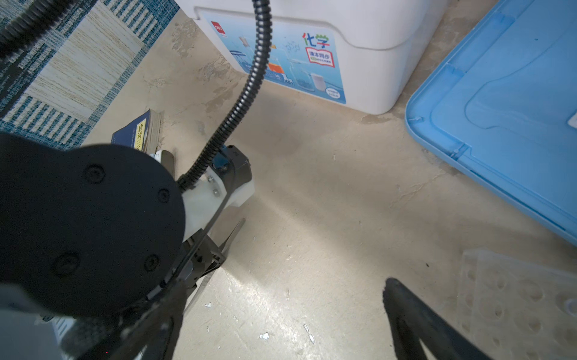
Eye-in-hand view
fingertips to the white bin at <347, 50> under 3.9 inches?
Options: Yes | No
No
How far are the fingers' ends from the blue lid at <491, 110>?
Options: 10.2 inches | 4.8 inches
10.2 inches
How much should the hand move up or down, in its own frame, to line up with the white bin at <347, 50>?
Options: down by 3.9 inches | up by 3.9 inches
up by 3.9 inches
